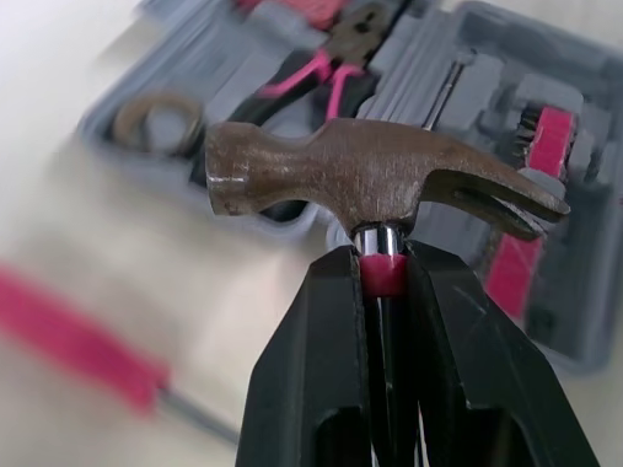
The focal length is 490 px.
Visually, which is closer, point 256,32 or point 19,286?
point 19,286

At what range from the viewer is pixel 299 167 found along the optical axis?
0.10 m

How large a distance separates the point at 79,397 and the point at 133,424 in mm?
23

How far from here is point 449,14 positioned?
0.26m

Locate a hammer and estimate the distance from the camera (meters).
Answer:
[371, 170], 0.099 meters

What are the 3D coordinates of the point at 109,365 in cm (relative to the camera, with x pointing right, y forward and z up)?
(-7.4, 18.2, -4.9)

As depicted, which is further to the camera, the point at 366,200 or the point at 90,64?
the point at 90,64

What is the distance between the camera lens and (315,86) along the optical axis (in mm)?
240

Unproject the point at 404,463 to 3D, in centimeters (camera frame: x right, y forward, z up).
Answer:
(1.5, 7.5, -3.6)

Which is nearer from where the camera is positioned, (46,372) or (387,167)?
(387,167)

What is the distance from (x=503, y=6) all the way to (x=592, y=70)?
0.07m

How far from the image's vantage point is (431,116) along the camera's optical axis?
0.754 feet

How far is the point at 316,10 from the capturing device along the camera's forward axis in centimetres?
26.6

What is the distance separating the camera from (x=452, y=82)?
0.24 m

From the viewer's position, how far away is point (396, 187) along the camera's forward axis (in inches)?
3.82

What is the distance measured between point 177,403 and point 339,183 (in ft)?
0.39

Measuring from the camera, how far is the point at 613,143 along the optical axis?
0.729 ft

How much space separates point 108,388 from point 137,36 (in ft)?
0.62
